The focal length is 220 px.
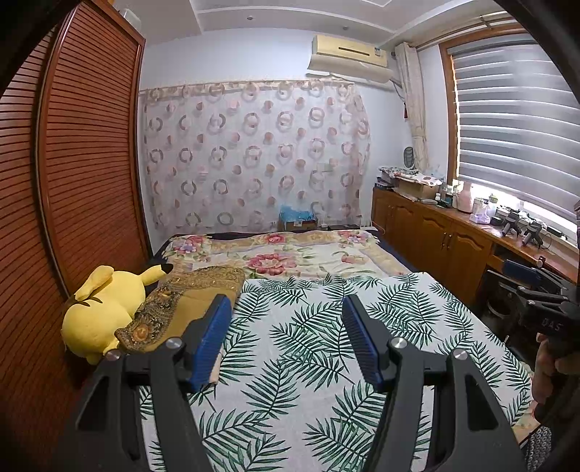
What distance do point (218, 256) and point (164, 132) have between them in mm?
1417

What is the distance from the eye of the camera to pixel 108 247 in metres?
0.759

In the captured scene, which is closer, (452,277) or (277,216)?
(452,277)

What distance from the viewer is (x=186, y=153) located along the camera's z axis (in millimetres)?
1822

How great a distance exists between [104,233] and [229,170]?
1.413 m

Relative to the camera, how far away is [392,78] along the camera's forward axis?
175.5 cm

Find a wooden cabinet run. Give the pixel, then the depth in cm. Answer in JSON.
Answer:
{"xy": [435, 232], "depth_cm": 142.9}

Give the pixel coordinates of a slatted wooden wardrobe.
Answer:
(73, 163)

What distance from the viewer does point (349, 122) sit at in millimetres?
1956

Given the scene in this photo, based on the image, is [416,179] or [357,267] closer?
[357,267]

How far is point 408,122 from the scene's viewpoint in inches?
75.62

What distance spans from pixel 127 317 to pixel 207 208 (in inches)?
64.69

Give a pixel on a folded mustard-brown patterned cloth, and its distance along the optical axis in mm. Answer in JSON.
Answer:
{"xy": [181, 305], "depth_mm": 344}

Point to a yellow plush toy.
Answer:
(97, 312)

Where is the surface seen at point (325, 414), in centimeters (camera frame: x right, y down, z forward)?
(5.0, 22.8, 22.6)

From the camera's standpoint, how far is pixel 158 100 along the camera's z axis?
1561 mm

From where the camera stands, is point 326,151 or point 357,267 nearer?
point 357,267

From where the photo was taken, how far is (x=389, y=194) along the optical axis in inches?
78.84

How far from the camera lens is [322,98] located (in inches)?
72.60

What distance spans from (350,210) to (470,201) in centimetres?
125.8

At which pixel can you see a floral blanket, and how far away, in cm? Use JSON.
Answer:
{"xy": [290, 254], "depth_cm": 131.1}

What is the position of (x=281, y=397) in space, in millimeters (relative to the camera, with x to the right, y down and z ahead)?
(-8, 216, 254)
